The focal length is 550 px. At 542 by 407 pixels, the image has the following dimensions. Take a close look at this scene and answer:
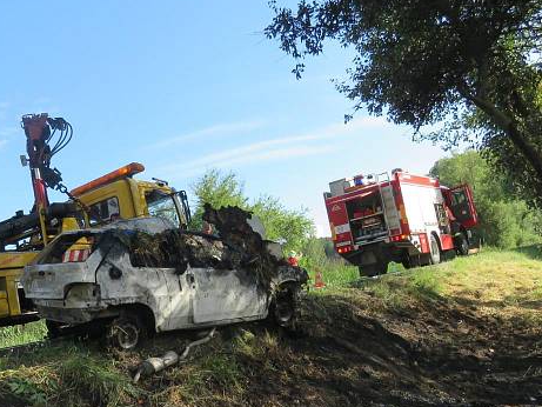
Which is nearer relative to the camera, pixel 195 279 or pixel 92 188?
pixel 195 279

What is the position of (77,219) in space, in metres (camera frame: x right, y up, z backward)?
(-3.34, -0.27, -9.18)

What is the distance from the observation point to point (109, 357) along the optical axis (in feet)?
18.5

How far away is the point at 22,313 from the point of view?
724 cm

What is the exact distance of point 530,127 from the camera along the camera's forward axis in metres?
10.2

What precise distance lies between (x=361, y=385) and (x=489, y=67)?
5.75 metres

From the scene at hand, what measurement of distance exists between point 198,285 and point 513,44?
723cm

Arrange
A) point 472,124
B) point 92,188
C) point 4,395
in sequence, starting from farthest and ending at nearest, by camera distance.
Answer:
1. point 472,124
2. point 92,188
3. point 4,395

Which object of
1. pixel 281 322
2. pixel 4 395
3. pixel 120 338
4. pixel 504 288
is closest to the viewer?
pixel 4 395

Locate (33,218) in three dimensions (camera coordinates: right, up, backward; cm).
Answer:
(-410, -25, -912)

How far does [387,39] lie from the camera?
910 cm

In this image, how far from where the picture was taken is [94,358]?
542 cm

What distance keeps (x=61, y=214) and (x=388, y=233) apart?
11150 millimetres

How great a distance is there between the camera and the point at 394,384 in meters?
7.14

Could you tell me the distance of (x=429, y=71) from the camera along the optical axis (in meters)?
8.99

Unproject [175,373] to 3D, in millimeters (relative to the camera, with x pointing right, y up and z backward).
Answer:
(-1000, -1785, -5582)

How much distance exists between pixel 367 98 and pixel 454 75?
1395 mm

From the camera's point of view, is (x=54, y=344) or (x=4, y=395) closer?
(x=4, y=395)

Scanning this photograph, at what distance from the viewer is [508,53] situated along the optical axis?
1017 cm

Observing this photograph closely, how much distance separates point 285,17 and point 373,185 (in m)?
10.1

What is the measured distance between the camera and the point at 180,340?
6.40m

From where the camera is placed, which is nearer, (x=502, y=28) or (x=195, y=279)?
(x=195, y=279)

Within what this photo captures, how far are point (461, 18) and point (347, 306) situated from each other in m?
4.94
